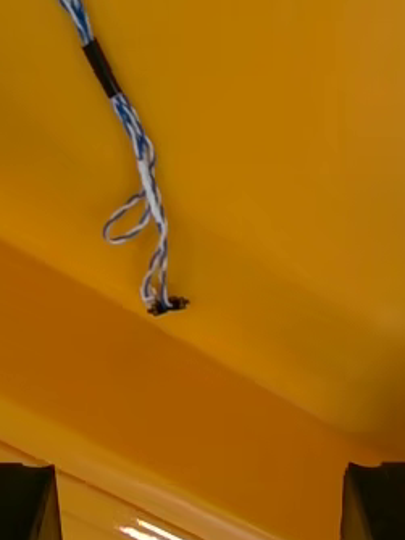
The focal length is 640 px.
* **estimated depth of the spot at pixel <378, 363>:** 266 mm
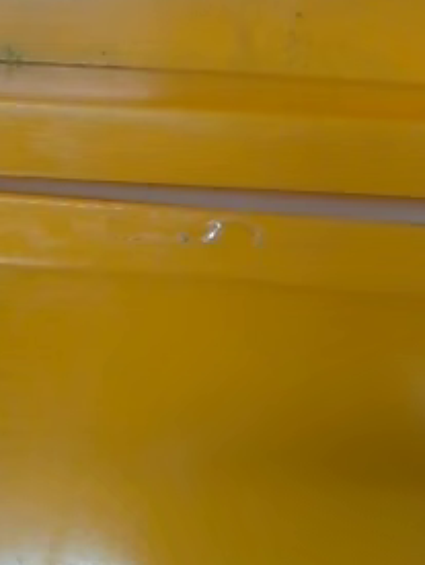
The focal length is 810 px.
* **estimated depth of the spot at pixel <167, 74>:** 215 mm
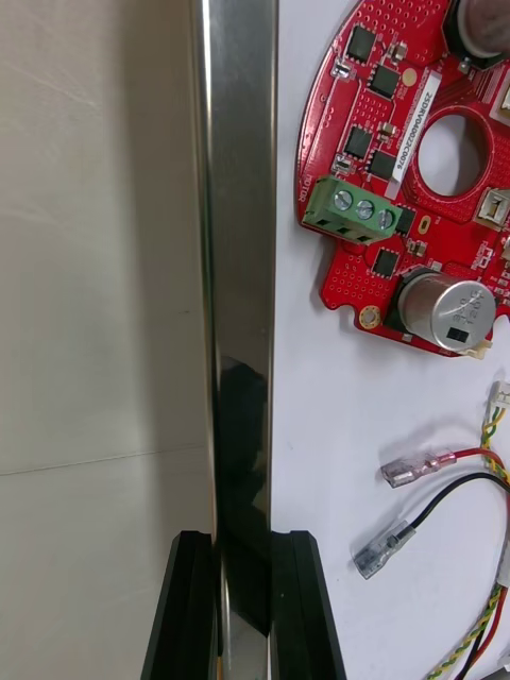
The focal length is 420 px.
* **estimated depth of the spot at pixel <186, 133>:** 100 mm
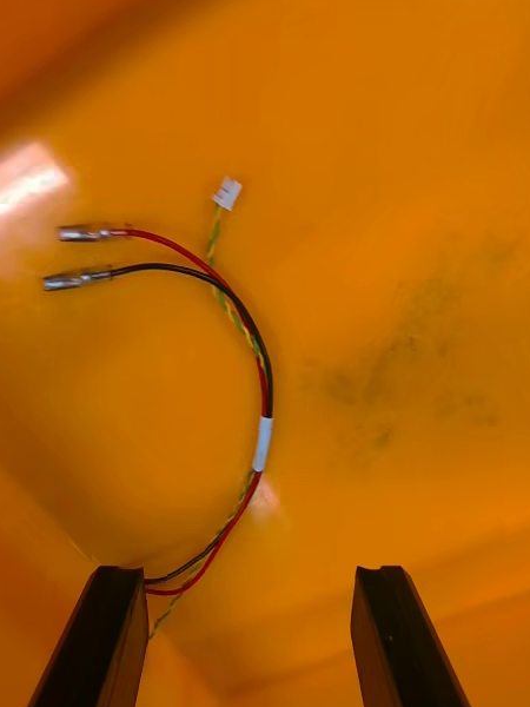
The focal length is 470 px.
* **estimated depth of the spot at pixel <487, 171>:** 137 mm
